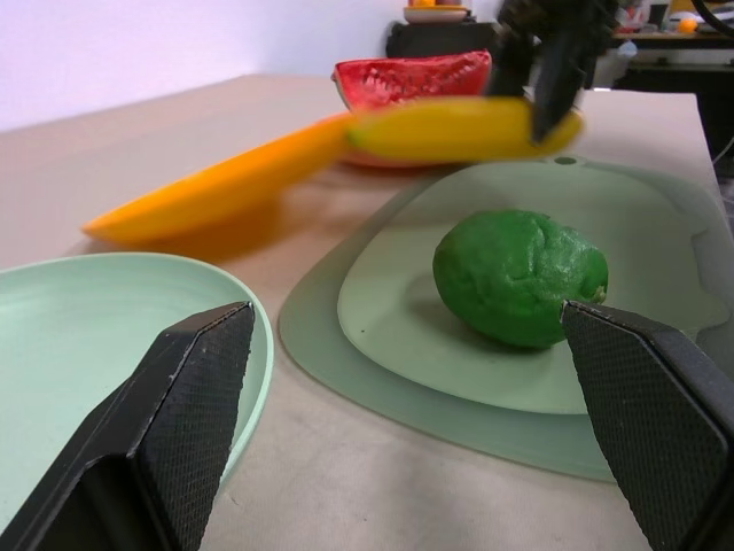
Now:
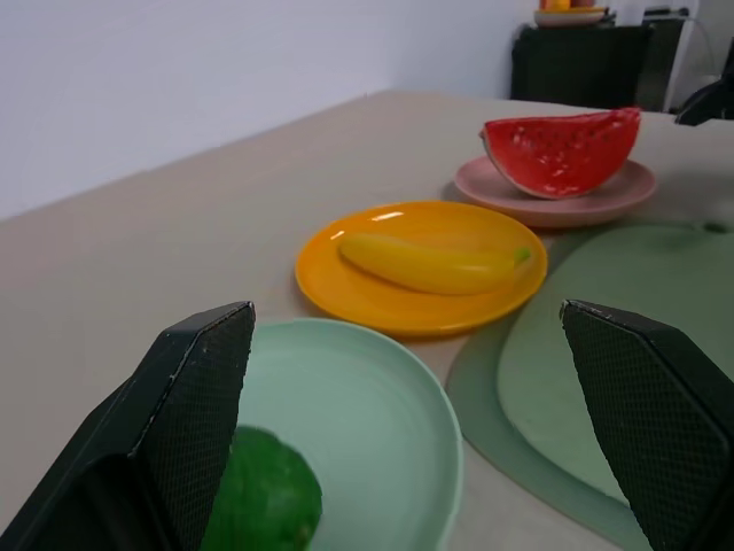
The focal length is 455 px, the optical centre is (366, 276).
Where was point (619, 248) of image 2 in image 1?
[476, 181]
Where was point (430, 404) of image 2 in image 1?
hidden
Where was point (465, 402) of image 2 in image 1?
[294, 332]
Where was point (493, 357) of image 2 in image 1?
[333, 284]
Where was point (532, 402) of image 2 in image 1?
[373, 321]
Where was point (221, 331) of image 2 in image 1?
on the gripper
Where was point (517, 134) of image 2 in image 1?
[370, 76]
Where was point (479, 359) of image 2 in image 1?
[317, 288]
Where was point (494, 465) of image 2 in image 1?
[323, 394]
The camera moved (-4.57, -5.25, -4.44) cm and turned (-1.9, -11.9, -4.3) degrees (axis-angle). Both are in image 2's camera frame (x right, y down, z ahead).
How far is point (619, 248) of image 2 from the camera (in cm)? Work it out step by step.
In image 1: (476, 181)
Lens distortion: small
Corrected for the turn = (476, 181) rotated by (1.9, 11.9, 4.3) degrees = (592, 170)
Shift in y = 170 - 248 = -78 px
Pixels from centre = 170 - 276 = -106 px
Depth = (focal length × move down - pixels from centre × move ahead) / shift = (455 × (-5.25) - (-106) × (-4.44)) / (-78) = (-2388.75 - 470.64) / (-78) = -2859.39 / (-78) = 36.7 cm
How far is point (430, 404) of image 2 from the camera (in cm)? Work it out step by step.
In image 1: hidden, so can't triangulate
Estimated depth ≈ 23.2 cm
